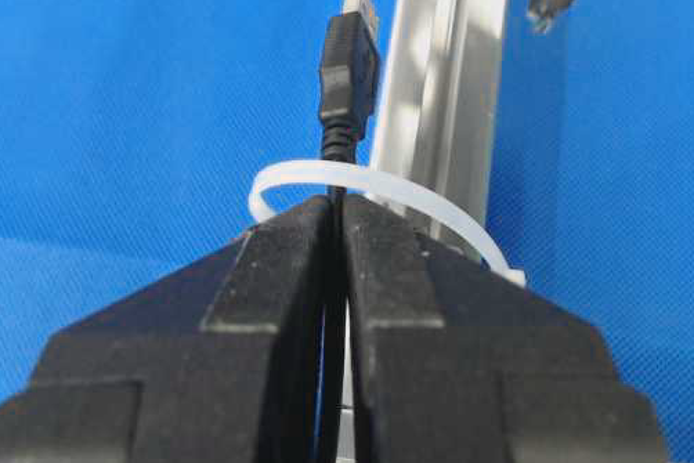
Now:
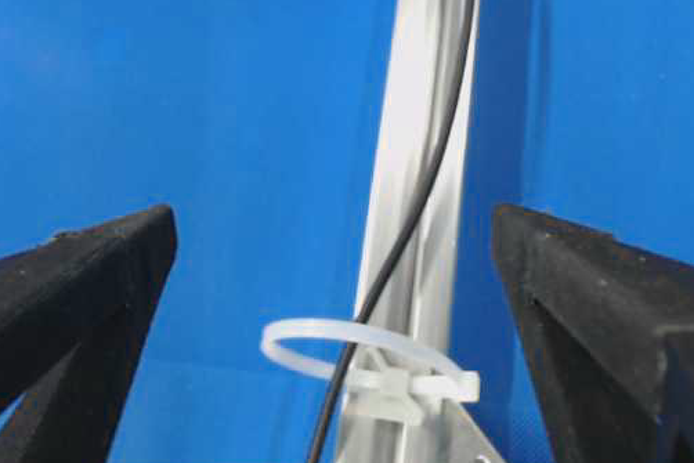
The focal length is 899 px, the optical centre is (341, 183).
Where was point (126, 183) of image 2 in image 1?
[82, 51]
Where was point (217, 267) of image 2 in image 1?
[190, 152]
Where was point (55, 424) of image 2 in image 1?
on the gripper
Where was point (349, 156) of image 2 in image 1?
hidden
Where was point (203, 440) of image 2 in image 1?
hidden
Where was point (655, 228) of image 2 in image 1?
out of view
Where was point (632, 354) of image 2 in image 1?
on the gripper
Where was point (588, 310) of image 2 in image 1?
on the gripper
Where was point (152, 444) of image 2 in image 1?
hidden
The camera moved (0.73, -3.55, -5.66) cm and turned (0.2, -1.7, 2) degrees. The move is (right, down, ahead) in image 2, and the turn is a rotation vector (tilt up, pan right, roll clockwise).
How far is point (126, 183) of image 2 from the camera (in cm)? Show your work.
Match in image 1: (82, 51)
Lens distortion: small
Corrected for the turn = (82, 51) rotated by (-0.2, 1.7, -2) degrees = (106, 64)
Shift in y = 64 - 183 = -119 px
Pixels from centre = 64 - 183 = -119 px
Depth = (focal length * move down - pixels from centre * move ahead) / shift = (899 * (-3.55) - (-119) * (-5.66)) / (-119) = (-3191.45 - 673.54) / (-119) = -3864.99 / (-119) = 32.5 cm
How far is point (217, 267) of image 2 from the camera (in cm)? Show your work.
Match in image 1: (190, 152)
Lens distortion: small
Corrected for the turn = (190, 152) rotated by (-0.2, 1.7, -2) degrees = (216, 160)
Shift in y = 160 - 267 = -107 px
Pixels from centre = 160 - 183 = -23 px
Depth = (focal length * move down - pixels from centre * move ahead) / shift = (899 * (-3.55) - (-23) * (-5.66)) / (-107) = (-3191.45 - 130.18) / (-107) = -3321.63 / (-107) = 31.0 cm
